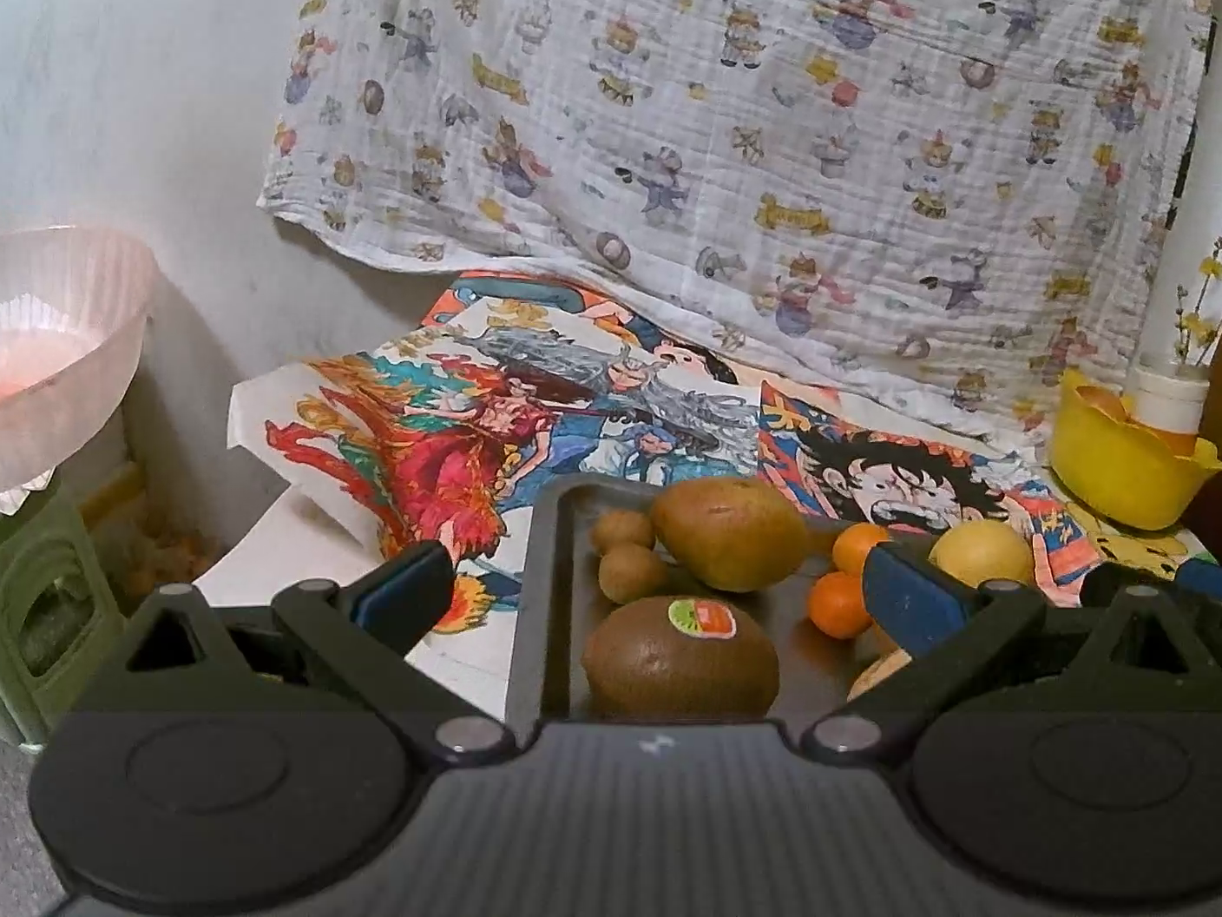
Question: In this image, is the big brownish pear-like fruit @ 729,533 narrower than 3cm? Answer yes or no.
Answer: no

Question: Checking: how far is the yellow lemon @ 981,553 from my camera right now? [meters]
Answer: It's about 0.319m away.

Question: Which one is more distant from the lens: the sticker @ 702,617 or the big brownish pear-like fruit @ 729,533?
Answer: The big brownish pear-like fruit is the more distant one.

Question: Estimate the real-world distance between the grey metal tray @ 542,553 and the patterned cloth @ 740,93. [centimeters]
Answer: Around 45.0cm, point to point.

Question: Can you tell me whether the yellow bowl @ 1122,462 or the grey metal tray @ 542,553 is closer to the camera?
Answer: Should be the grey metal tray.

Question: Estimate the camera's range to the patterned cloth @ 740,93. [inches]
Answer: The patterned cloth @ 740,93 sits about 21.1in away.

